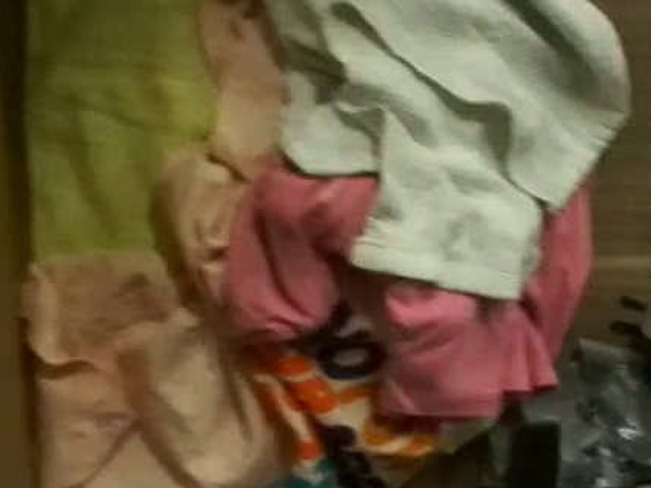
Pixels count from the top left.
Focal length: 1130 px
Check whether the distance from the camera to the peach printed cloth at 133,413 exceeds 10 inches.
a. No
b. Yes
b
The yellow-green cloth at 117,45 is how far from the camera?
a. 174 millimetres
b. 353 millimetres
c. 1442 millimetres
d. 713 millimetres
d
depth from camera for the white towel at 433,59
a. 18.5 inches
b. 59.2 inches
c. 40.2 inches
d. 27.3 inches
d
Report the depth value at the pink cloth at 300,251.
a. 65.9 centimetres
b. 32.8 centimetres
a
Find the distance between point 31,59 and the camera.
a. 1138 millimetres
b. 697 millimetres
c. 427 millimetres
b
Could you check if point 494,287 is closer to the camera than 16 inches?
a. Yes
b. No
b
